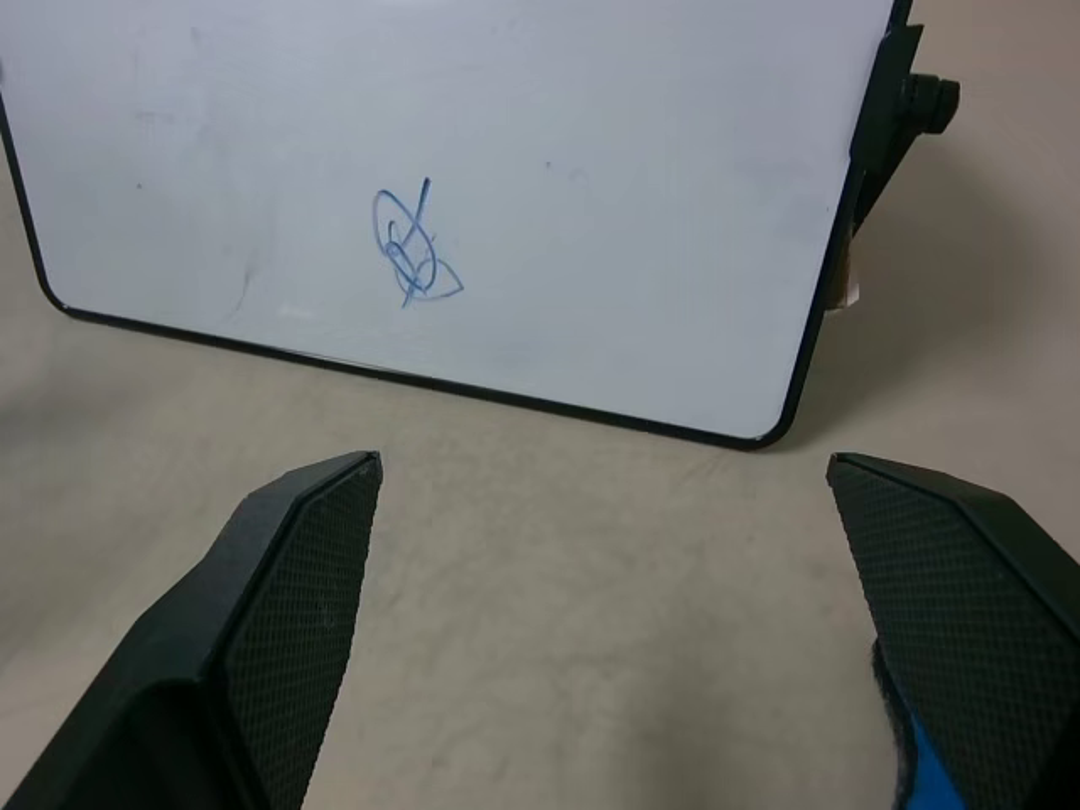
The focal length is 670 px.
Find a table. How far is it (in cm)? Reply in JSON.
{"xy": [557, 574], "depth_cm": 19.2}
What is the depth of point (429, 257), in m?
0.22
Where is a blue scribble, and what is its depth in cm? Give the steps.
Pixel: (412, 247)
Opposite edges: (400, 202), (430, 299)
Span in the image = √((430 − 400)² + (299 − 202)²) = 102 px
Real span ≈ 3.3 cm
Distance from the camera = focal length × real span / span in the image = 670 × 3.3 / 102 = 21.7 cm
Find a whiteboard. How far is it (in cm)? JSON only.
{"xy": [505, 188], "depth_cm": 20.6}
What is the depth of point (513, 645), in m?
0.18
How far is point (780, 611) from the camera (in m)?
0.18
